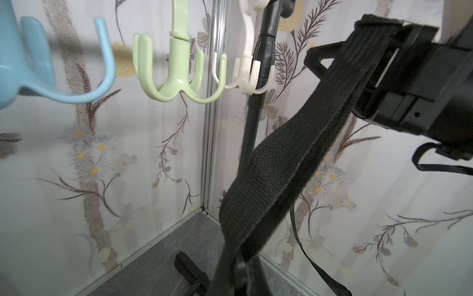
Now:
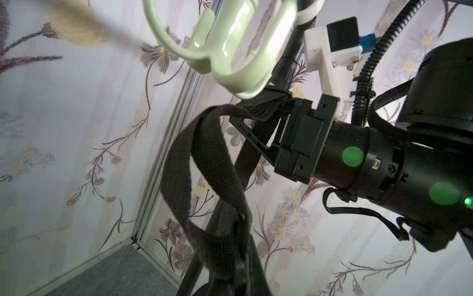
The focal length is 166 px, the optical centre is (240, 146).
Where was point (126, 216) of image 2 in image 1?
[193, 192]
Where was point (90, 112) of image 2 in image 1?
[148, 121]
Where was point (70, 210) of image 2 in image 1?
[156, 190]
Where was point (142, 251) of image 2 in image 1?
[210, 216]
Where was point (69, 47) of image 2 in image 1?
[123, 81]
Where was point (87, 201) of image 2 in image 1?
[164, 183]
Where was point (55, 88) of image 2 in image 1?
[124, 112]
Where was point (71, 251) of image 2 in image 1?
[164, 217]
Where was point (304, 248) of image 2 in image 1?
[344, 204]
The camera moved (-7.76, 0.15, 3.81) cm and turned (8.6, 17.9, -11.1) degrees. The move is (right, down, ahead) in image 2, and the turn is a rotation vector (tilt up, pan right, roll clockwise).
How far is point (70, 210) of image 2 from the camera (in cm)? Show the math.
In image 1: (156, 190)
Lens distortion: small
With the camera's turn undone = (156, 190) rotated by (-8.6, -17.9, 11.1) degrees = (55, 205)
Parallax in x = 55 - 70 = -15 px
Pixels from centre = 55 - 240 = -185 px
Depth = (focal length · move right - pixels from centre · move ahead) / parallax = (166 · (-7.76) - (-185) · 3.81) / (-15) = (-1288.16 - (-704.85)) / (-15) = -583.31 / (-15) = 38.9 cm
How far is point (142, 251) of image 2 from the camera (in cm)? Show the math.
In image 1: (210, 216)
Lens distortion: small, but non-square pixels can throw off triangulation
Depth ≈ 57.0 cm
